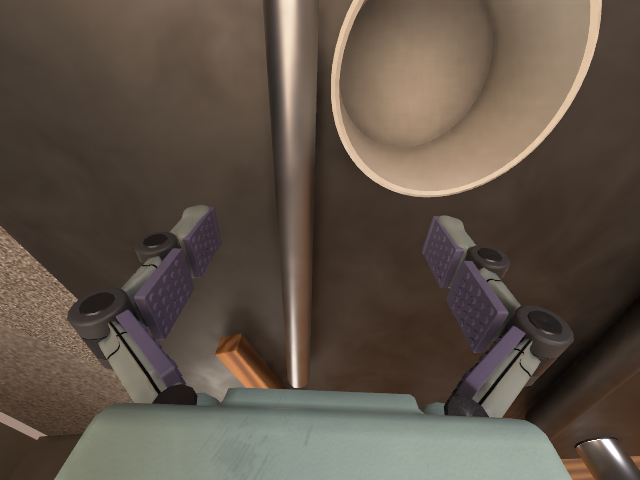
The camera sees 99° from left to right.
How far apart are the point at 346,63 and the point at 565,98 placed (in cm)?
9.8

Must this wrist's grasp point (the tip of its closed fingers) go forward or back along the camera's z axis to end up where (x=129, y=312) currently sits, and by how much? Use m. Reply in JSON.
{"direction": "back", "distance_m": 0.060}

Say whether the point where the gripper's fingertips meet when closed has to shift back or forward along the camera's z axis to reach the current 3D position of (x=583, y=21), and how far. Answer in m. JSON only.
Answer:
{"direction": "back", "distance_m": 0.050}

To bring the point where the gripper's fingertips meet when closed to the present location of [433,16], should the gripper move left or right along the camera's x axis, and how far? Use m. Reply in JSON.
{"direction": "right", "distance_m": 0.054}

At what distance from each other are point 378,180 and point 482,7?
0.101m

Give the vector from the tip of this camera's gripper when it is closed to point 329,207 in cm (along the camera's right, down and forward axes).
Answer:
(0.6, -1.8, 6.3)

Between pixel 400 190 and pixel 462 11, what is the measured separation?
95mm

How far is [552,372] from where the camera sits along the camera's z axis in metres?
0.325

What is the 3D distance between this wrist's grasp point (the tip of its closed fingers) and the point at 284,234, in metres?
0.055

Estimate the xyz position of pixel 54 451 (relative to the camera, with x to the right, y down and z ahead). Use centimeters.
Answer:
(-252.2, 200.9, 259.0)

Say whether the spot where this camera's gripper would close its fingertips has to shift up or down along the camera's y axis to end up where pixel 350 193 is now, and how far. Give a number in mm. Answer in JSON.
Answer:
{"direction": "up", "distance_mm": 28}

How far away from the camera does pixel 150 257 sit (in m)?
0.102

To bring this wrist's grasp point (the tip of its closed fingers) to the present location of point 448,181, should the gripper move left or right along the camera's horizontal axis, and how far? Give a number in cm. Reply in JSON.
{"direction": "right", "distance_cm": 5.9}

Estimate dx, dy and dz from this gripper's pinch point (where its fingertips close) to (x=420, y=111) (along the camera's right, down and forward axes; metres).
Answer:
(0.057, -0.069, 0.018)

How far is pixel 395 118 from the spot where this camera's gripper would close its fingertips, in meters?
0.081

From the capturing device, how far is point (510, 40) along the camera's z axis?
12.6 centimetres

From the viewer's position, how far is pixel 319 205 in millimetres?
202

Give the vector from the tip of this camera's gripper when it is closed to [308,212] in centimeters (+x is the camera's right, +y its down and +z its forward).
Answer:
(-0.9, -1.3, 4.1)

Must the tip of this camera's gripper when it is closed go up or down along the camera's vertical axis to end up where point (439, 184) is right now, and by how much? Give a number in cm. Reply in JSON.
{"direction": "up", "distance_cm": 2.0}

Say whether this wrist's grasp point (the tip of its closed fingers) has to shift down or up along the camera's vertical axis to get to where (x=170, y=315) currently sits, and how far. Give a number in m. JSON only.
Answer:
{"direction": "down", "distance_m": 0.033}
